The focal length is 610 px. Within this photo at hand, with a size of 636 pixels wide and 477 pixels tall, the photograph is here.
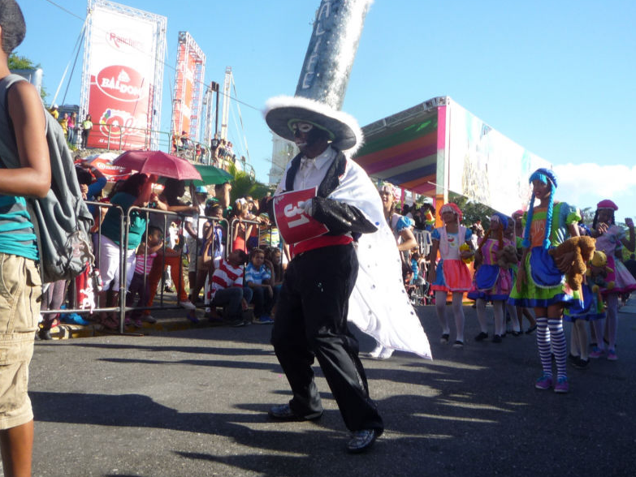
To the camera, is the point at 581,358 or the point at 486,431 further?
the point at 581,358

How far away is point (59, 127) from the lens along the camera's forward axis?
7.62 ft

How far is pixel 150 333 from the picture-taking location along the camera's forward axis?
295 inches

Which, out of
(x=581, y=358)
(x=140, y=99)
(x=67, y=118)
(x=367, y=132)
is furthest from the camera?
(x=140, y=99)

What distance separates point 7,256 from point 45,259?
0.43ft

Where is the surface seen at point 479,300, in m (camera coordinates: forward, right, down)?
(8.50, 2.25, 0.86)

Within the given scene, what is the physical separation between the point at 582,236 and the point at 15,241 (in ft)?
15.2

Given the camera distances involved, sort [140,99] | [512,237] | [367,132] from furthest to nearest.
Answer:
1. [140,99]
2. [367,132]
3. [512,237]

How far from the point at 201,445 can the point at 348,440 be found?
2.73 feet

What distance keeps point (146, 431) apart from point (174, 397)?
80 cm

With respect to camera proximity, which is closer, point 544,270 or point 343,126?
point 343,126

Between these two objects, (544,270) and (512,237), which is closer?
(544,270)

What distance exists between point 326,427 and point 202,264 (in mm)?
5108

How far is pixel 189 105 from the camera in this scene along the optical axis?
54.1 metres

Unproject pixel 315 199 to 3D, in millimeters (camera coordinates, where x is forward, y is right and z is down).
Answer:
(3457, -14, -220)

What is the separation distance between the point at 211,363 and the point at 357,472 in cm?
292

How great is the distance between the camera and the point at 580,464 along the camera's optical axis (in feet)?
10.9

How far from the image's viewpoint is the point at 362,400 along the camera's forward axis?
3420 mm

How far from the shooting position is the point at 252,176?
2499 cm

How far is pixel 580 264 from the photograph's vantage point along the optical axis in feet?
17.4

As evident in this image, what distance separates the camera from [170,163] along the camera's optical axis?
8.43 meters

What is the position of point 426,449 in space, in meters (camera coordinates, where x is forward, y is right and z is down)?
(3.45, 0.61, 1.18)

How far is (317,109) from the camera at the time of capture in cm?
370
